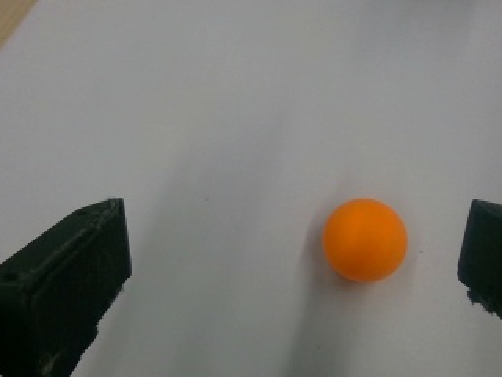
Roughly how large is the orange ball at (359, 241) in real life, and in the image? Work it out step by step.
Actual size ≈ 3.7 cm
Endpoints: (323, 241), (405, 241)
Size in pixels = 405 − 323 = 82 px
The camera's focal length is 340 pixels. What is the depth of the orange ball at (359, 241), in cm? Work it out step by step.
Depth = focal length × actual size / size in pixels = 340 × 3.7 / 82 = 15.3 cm
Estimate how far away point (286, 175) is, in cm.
21.4
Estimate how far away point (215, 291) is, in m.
0.192
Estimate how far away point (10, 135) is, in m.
0.266
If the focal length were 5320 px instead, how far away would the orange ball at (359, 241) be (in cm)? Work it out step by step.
Depth = focal length × actual size / size in pixels = 5320 × 3.7 / 82 = 240.0 cm
